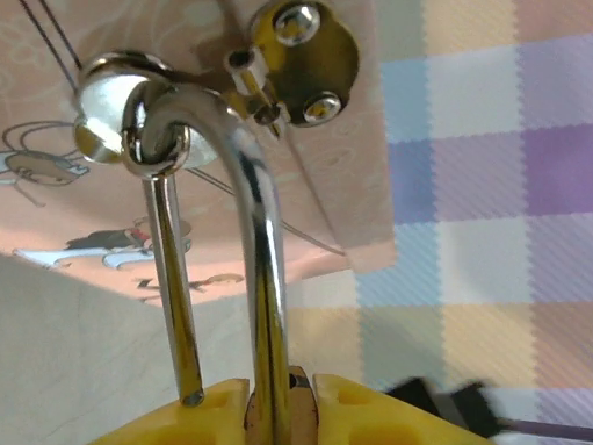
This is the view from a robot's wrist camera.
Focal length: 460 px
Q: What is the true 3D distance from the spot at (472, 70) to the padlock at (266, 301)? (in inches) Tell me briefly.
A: My estimate is 19.3 inches.
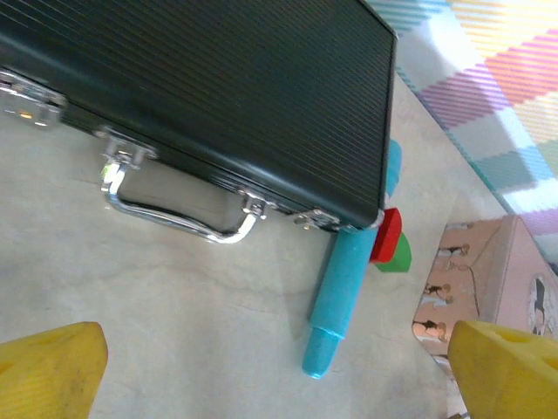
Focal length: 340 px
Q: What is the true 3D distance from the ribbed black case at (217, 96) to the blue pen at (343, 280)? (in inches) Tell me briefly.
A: My estimate is 7.2 inches.
